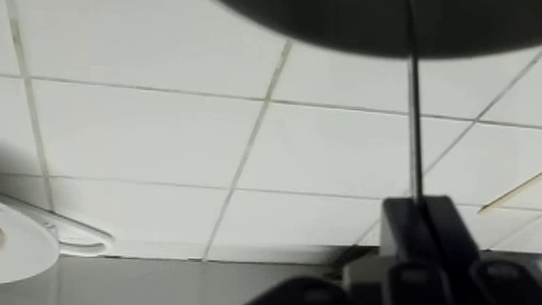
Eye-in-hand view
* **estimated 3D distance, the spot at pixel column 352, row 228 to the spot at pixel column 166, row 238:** 141mm.
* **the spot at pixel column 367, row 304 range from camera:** 126mm.
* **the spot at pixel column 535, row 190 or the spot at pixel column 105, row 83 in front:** The spot at pixel column 105, row 83.
